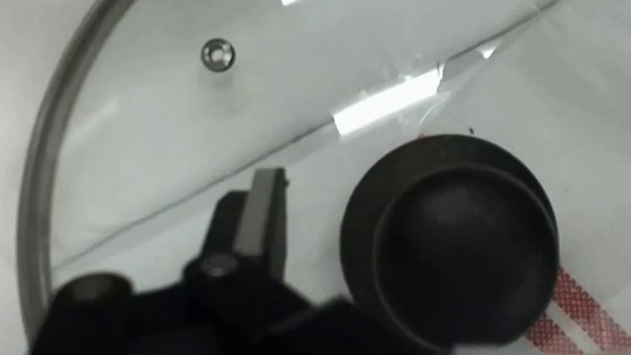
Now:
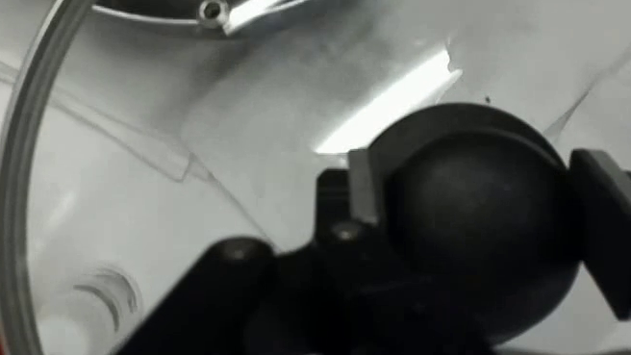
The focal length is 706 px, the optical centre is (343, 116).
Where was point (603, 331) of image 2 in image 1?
out of view
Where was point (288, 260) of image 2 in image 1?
on the gripper
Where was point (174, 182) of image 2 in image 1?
out of view
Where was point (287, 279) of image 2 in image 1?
on the gripper
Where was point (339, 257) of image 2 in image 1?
on the gripper
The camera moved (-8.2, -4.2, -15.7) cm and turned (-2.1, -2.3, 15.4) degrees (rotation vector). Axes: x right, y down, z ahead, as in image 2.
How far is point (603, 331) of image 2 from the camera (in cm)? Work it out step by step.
In image 1: out of view, so can't triangulate
Estimated depth ≈ 40.2 cm
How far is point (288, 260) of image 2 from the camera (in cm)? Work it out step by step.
In image 1: it moves with the camera, so can't triangulate
Estimated depth ≈ 12.4 cm
